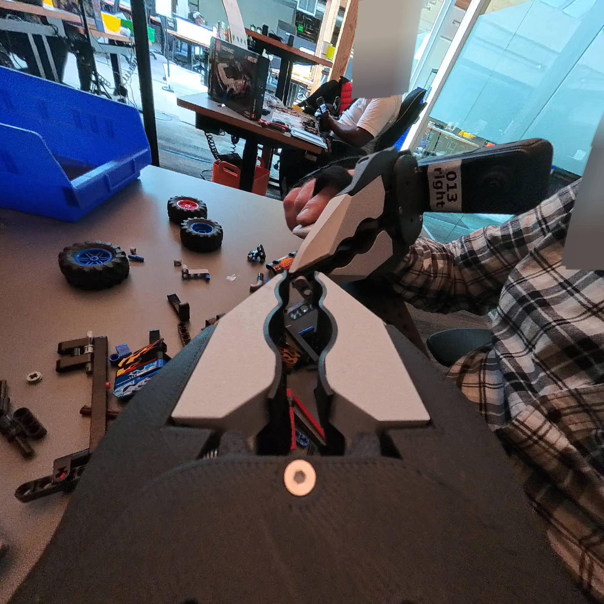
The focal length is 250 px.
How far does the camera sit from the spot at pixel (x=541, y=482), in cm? 22.1 centimetres
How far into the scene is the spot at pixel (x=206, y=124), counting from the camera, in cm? 139.6 centimetres
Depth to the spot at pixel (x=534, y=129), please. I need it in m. 2.667 metres
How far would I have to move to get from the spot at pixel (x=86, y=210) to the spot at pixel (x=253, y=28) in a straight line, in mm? 5454 millimetres
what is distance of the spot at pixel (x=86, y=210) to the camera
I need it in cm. 33.0 centimetres
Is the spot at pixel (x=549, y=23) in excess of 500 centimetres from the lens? no
